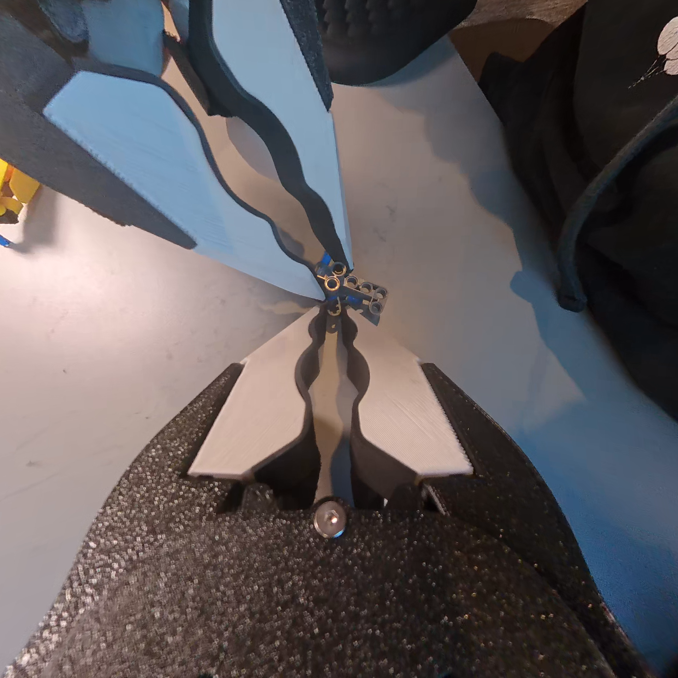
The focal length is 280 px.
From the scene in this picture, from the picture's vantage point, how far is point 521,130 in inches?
7.29

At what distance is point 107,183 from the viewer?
0.073 meters

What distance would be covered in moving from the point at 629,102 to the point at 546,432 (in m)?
0.151

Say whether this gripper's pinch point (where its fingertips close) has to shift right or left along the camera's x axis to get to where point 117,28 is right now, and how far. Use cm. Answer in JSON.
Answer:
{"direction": "left", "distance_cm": 5.9}

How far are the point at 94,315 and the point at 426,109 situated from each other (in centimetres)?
25.9

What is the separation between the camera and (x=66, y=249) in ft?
0.561

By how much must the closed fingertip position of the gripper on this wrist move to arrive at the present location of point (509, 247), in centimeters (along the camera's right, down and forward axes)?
(10.7, -4.3, 2.5)

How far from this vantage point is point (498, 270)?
173mm

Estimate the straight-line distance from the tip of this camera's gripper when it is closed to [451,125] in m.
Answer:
0.171

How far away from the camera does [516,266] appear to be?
0.174 metres

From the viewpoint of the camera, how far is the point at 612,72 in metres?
0.126

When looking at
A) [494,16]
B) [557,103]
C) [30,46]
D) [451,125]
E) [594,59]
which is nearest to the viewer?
[30,46]

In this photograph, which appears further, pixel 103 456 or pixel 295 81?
pixel 103 456

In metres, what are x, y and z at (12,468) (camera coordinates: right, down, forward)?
(-0.156, 0.062, 0.137)

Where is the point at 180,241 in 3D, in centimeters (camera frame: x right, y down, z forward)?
(-4.9, -3.0, 8.8)

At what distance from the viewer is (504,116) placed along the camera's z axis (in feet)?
0.669

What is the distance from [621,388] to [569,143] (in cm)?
13.3

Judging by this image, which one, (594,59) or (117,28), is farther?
(594,59)

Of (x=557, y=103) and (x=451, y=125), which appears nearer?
(x=557, y=103)

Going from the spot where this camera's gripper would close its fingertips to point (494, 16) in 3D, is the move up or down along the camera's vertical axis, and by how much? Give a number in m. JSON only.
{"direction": "up", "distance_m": 1.484}

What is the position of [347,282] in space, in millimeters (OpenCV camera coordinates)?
(4, -29, 147)

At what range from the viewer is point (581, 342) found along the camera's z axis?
0.161 m

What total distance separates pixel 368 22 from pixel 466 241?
0.178 m

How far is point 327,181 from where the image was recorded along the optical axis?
0.109 meters

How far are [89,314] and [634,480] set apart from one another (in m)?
0.298

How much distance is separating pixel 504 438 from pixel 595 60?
18.1cm

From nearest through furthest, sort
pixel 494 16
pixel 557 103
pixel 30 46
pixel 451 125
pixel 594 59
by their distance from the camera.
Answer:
pixel 30 46 → pixel 594 59 → pixel 557 103 → pixel 451 125 → pixel 494 16
